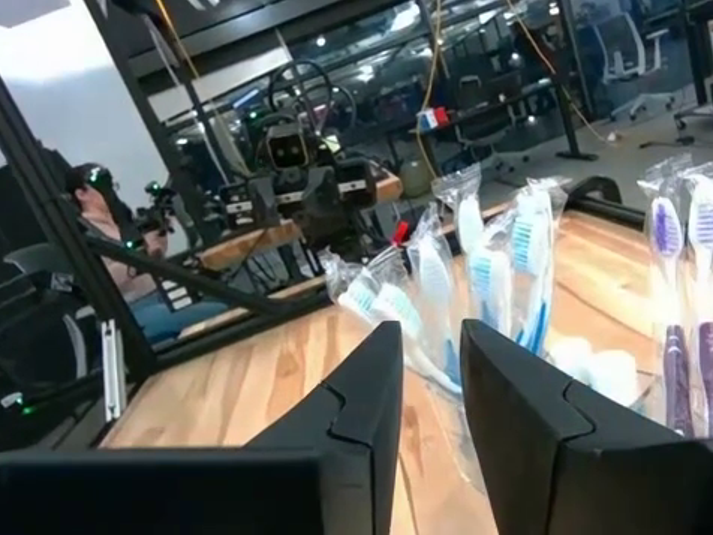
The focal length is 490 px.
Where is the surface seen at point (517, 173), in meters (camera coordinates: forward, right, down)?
(4.431, 1.504, -0.880)

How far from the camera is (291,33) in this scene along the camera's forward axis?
4.53m

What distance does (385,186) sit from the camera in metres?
1.73

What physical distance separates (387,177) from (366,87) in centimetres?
301.5

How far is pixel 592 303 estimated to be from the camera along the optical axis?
479mm

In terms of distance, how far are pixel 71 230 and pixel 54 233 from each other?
0.86 inches

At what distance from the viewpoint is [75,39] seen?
3.09 metres

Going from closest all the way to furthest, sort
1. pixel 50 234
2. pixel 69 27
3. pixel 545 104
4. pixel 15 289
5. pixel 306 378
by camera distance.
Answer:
pixel 306 378 → pixel 50 234 → pixel 15 289 → pixel 69 27 → pixel 545 104

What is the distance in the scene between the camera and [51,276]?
96.8 cm

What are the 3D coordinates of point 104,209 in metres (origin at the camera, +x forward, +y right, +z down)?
(2.136, -1.062, -0.248)

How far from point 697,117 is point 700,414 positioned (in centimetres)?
470.4

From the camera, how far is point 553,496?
6.0cm

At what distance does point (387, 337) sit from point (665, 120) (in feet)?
16.81

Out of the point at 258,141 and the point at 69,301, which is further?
the point at 69,301

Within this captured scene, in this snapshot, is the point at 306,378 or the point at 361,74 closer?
the point at 306,378

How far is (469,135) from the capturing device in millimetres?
4517

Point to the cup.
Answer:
[468, 451]

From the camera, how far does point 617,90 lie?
437.7cm
